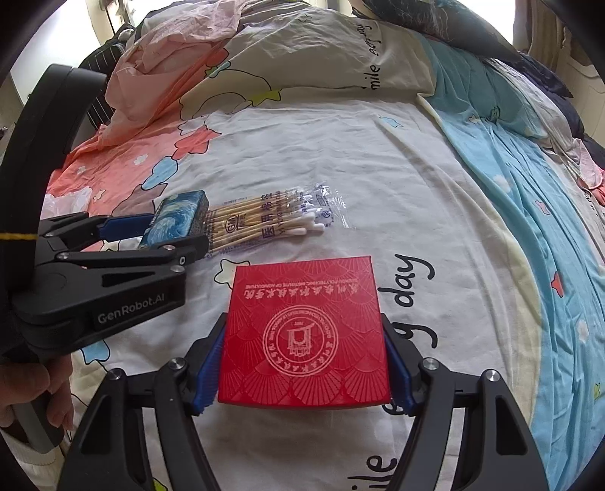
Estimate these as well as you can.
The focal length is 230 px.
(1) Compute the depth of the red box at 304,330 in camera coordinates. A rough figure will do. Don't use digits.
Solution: Ninety-three millimetres
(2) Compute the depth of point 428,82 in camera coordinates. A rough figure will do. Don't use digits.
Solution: Two hundred sixty-eight millimetres
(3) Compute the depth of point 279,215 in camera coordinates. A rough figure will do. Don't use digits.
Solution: One hundred eighty millimetres
